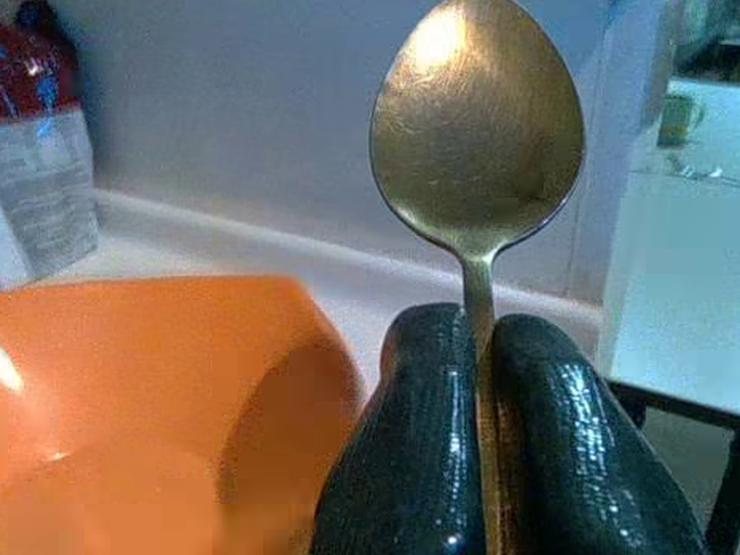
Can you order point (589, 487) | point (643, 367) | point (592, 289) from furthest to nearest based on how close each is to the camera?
point (643, 367)
point (592, 289)
point (589, 487)

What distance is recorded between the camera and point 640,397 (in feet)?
1.32

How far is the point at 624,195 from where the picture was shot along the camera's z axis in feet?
0.95

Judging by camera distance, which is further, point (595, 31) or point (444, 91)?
point (595, 31)

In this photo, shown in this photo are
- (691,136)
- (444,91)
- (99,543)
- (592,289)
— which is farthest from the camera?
(691,136)

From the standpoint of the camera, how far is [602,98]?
0.886ft

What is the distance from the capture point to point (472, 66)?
0.409ft

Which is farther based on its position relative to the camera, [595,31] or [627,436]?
[595,31]

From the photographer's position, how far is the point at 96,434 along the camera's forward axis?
267mm

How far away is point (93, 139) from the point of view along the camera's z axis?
0.45m

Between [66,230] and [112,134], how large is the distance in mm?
70

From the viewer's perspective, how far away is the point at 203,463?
0.26 m

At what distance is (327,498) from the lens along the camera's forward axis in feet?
0.21

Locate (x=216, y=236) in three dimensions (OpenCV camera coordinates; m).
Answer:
(-0.098, -0.026, 0.425)

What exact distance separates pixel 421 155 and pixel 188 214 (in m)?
0.33

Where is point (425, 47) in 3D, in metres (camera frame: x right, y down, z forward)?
(0.011, -0.046, 0.130)

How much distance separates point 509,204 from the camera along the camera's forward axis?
122 mm

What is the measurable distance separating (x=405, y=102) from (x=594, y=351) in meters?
0.22

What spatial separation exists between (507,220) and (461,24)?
40 mm

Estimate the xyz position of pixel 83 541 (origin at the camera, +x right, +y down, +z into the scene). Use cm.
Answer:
(-9.8, 9.1, 23.2)

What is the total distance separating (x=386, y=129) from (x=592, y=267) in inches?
8.16

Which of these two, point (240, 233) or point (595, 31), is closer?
point (595, 31)

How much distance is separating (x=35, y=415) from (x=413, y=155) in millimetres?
209
